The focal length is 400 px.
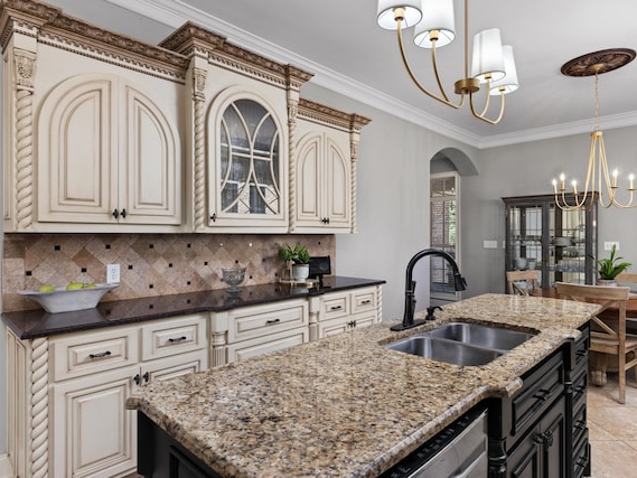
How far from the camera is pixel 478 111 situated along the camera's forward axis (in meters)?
5.03

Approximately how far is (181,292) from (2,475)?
1.28 metres

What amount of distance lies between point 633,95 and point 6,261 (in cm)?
574

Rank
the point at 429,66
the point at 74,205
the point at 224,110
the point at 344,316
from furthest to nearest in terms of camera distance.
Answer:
the point at 429,66 → the point at 344,316 → the point at 224,110 → the point at 74,205

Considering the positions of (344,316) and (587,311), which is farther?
(344,316)

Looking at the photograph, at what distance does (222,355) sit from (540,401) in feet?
5.14

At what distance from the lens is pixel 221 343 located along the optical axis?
227 cm

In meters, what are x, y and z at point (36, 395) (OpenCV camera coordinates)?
(-1.18, 0.65, 1.67)

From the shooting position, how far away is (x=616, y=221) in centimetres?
515

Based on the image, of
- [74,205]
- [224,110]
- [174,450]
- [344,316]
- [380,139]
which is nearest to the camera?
[174,450]

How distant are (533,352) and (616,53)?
3.21 metres

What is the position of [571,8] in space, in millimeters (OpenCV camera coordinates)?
(1685, -1537, 2734)

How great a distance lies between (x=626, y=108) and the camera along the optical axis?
483 cm

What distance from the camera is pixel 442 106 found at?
15.5 ft

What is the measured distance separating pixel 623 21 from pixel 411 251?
2809 mm

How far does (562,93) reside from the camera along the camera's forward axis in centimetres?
433

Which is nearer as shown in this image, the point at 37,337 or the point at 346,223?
the point at 37,337

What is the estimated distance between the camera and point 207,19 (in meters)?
2.80

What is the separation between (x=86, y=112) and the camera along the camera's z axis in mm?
2030

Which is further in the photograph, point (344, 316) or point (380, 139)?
point (380, 139)

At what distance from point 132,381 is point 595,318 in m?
3.34

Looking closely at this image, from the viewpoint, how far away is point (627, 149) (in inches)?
200

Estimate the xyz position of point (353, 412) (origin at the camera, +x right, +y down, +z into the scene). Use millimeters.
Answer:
(78, 390, 912)
